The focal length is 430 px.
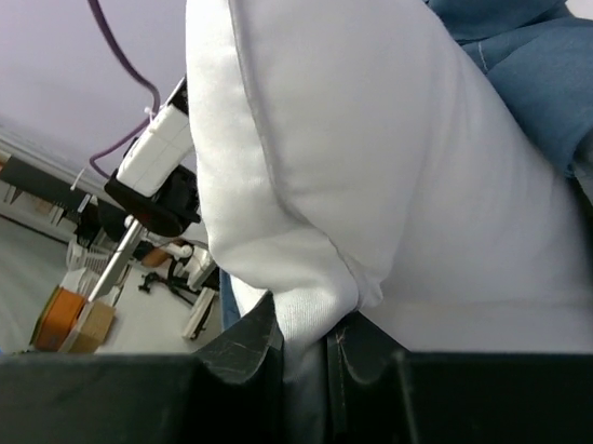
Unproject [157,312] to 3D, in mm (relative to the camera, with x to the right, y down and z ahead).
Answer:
(-1022, 667, 3143)

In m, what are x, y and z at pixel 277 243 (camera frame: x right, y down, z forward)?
(-0.004, 0.005, 0.100)

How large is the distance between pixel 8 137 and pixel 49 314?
2118 mm

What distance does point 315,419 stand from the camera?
0.085 meters

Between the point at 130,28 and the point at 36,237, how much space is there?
9.714 feet

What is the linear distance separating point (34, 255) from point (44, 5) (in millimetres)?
2859

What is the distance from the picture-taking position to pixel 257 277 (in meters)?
0.101

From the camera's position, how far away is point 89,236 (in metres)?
3.188

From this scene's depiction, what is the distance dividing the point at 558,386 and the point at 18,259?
362.6 cm

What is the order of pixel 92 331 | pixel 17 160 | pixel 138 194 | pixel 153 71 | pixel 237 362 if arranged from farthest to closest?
pixel 92 331 → pixel 17 160 → pixel 153 71 → pixel 138 194 → pixel 237 362

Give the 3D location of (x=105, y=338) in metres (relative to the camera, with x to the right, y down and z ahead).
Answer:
(-1.288, 0.787, 2.883)

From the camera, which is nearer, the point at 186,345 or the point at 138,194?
the point at 138,194

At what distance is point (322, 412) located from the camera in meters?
0.086

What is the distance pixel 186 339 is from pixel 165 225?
2.746 meters

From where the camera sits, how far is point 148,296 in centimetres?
317.4

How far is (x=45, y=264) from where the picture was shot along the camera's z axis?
3.131 metres

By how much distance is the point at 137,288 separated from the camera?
3168 mm

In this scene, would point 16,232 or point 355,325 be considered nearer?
point 355,325

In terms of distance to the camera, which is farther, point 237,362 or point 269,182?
point 269,182

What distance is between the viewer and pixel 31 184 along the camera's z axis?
3.492ft

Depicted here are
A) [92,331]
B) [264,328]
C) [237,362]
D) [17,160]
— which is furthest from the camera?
[92,331]

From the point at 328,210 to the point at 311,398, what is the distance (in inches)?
1.68

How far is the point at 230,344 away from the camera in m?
0.083
